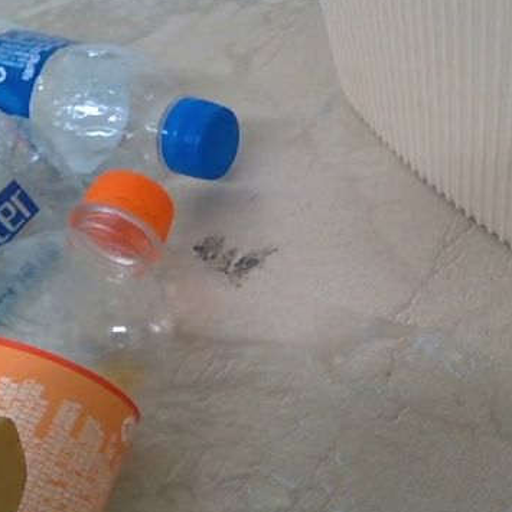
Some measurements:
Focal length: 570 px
fingertip plane to the orange-label bottle near (32, 433) (millimetres): 23
L/R offset to the orange-label bottle near (32, 433) (millimetres; positive means right): -61
